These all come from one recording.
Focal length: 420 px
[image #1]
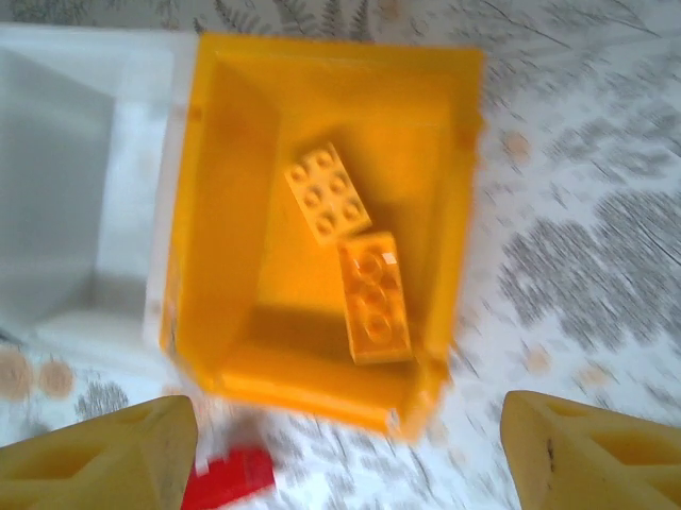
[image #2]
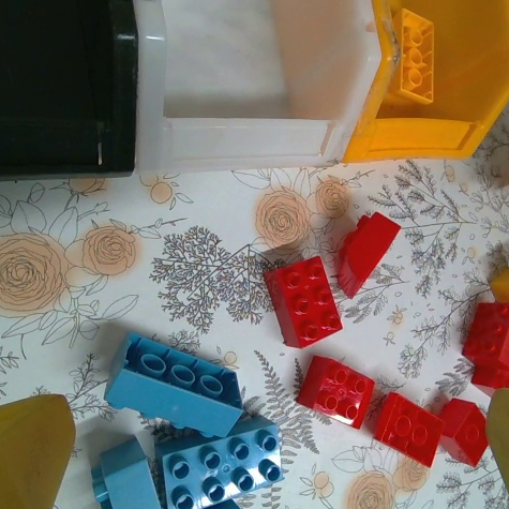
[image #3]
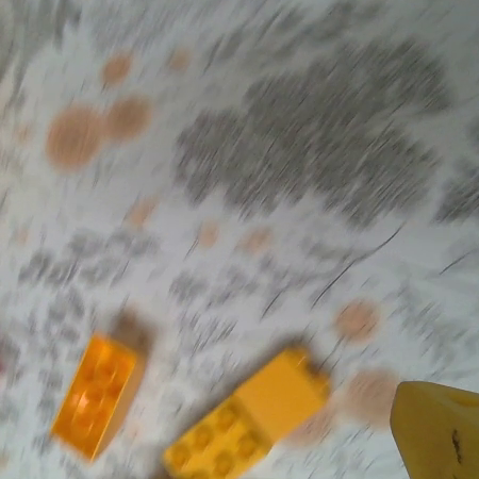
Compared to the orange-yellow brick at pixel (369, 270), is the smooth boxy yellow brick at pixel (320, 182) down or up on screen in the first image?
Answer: up
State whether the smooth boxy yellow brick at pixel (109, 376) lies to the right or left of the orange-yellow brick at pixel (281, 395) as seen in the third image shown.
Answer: left
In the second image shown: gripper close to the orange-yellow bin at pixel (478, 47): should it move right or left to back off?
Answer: left
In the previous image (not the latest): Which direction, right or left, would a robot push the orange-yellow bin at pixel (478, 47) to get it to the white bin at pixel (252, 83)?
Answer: left
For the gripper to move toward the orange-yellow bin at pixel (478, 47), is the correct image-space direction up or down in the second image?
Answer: up
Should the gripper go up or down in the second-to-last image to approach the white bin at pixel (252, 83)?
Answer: up
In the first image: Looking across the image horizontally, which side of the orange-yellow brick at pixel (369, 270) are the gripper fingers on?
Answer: left
